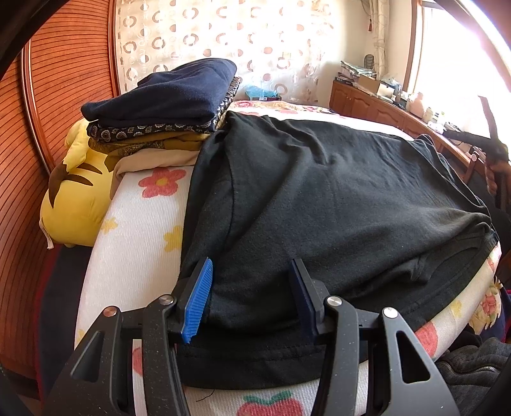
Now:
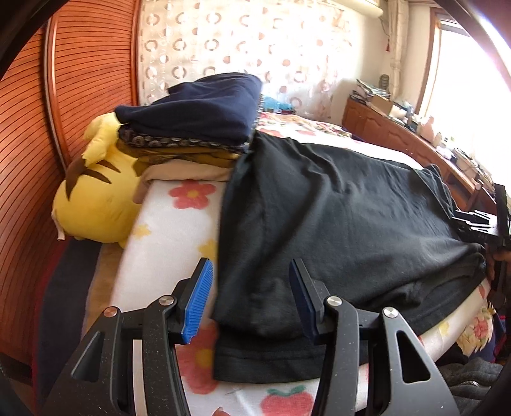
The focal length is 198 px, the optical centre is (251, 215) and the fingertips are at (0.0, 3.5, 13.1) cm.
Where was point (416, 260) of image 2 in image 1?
[418, 231]
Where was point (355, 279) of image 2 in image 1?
[344, 259]
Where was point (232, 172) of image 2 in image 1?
[201, 153]
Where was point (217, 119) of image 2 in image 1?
[178, 99]
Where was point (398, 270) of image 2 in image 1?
[397, 244]
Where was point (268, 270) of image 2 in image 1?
[235, 254]
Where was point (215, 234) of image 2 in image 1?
[182, 219]
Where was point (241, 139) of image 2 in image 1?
[205, 116]
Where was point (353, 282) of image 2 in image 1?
[342, 263]
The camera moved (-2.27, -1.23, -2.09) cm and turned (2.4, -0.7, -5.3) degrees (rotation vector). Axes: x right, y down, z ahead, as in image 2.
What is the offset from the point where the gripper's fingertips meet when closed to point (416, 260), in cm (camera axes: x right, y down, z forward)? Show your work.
Same point in image 1: (418, 231)
Lens distortion: too large to triangulate
Depth by eye ≈ 14.6 cm
Right of the camera ≈ 16.9 cm
Down from the camera ≈ 4.5 cm
From the fingertips = (right, down, depth) − fingertips = (16.9, 4.5, 14.6) − (0.0, 3.5, 13.1) = (16.9, 1.0, 1.5) cm
Would closing now pinch that exact spot? no
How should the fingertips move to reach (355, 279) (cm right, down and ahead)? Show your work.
Same point in image 1: (344, 259)
Lens distortion: too large to triangulate
Depth by eye ≈ 13.9 cm
Right of the camera ≈ 8.4 cm
Down from the camera ≈ 5.2 cm
From the fingertips = (right, down, depth) − fingertips = (8.4, 5.2, 13.9) − (0.0, 3.5, 13.1) = (8.4, 1.7, 0.8) cm
Would closing now pinch that exact spot? no
